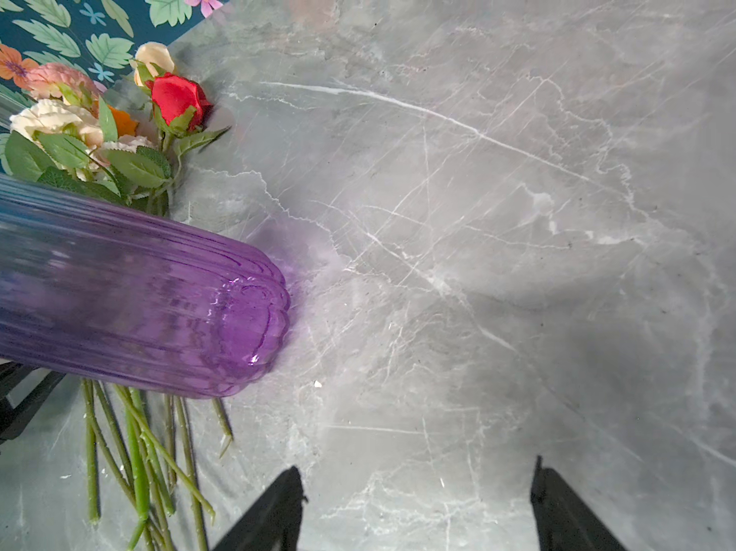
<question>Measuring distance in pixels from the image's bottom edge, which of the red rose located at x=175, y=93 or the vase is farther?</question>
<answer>the red rose</answer>
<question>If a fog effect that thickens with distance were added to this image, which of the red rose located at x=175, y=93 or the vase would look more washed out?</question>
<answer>the red rose</answer>
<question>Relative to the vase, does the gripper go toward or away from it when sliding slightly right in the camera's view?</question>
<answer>away from</answer>
